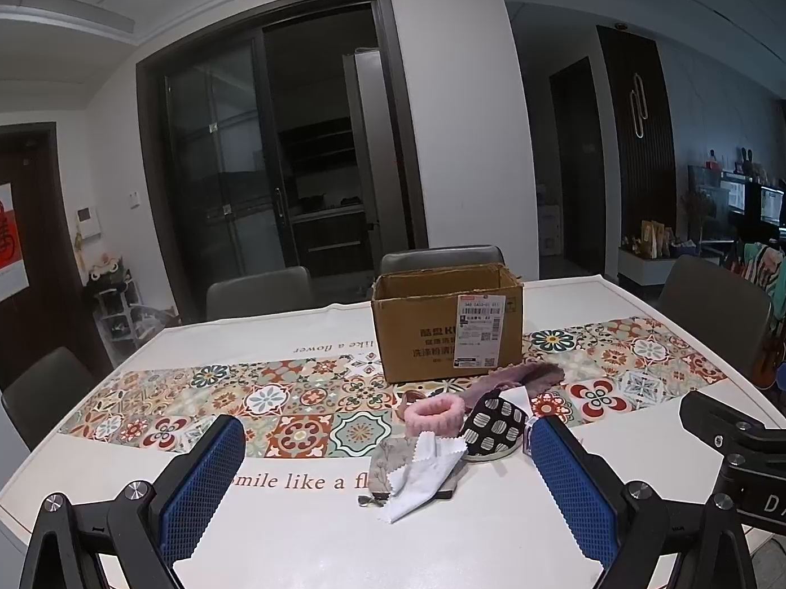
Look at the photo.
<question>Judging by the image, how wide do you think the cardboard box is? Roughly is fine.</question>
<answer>229 millimeters</answer>
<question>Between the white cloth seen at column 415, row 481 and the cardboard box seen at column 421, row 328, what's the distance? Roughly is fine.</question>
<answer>239 millimeters</answer>
